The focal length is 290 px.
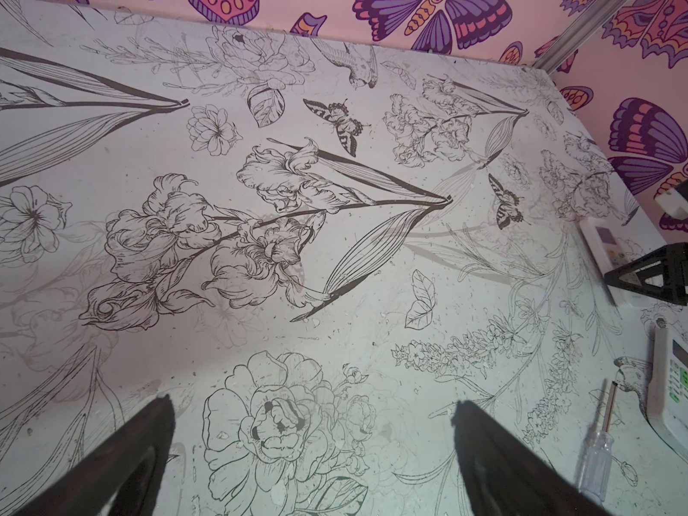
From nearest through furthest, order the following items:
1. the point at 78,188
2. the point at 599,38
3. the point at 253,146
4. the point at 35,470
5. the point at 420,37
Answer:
the point at 35,470 < the point at 78,188 < the point at 253,146 < the point at 420,37 < the point at 599,38

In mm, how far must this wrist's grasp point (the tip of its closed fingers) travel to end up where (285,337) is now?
161

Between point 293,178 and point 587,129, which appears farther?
point 587,129

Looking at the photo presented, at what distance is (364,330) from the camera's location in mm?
283

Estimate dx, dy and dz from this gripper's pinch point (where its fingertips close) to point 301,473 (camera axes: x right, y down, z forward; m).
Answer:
(-0.022, 0.102, 0.124)

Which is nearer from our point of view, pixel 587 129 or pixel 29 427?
pixel 29 427

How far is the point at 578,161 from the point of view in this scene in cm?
59.1

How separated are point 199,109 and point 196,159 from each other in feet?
0.21

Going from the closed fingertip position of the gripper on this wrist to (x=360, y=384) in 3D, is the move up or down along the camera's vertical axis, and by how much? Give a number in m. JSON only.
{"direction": "down", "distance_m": 0.055}

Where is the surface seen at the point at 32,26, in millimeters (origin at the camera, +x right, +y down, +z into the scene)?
(-317, -221, 256)

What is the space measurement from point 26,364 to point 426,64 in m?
0.63

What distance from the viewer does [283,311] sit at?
256mm

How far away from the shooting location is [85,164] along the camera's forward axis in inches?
9.10

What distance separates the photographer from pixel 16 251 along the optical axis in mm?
190

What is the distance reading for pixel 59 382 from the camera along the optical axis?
17.6cm

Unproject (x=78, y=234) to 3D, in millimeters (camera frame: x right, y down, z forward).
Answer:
(-213, -17, 210)

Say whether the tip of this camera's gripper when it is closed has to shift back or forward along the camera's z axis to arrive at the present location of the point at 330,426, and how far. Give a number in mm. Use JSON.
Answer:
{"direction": "forward", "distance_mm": 145}

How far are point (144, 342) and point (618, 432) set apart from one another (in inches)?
19.55

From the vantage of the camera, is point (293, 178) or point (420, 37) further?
point (420, 37)

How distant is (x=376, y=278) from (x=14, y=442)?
0.29 meters

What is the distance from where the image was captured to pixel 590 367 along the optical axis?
388 mm

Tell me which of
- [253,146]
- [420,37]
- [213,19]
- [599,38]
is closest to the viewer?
[253,146]

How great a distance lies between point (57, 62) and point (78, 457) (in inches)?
13.13

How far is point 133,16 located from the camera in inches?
12.20

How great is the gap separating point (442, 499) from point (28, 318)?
0.34 metres

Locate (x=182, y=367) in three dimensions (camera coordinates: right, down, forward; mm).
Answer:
(-123, 77, 209)

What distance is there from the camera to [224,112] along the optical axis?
0.31 meters
